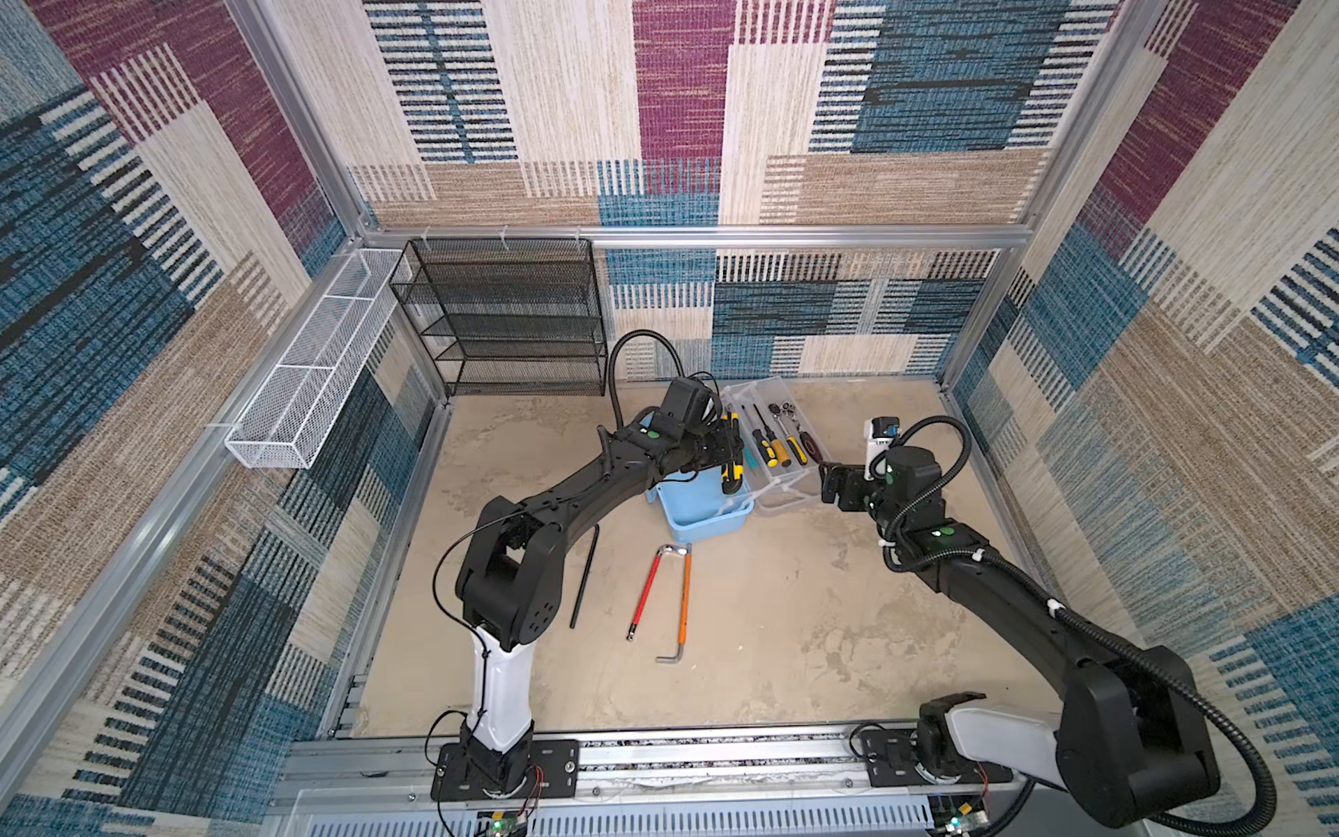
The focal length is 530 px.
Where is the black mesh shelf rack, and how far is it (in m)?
(496, 317), 1.125 m
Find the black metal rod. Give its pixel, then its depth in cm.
(573, 619), 89.0 cm
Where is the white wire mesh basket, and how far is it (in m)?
(286, 423), 0.718 m
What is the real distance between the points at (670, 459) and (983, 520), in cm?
68.3
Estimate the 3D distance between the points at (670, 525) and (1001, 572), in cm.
50.5
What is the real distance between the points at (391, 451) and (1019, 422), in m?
1.245
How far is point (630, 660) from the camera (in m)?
0.846
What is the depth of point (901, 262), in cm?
105.2
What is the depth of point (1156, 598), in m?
0.737
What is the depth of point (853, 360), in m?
1.245
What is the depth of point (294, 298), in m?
0.803
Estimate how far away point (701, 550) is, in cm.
96.2
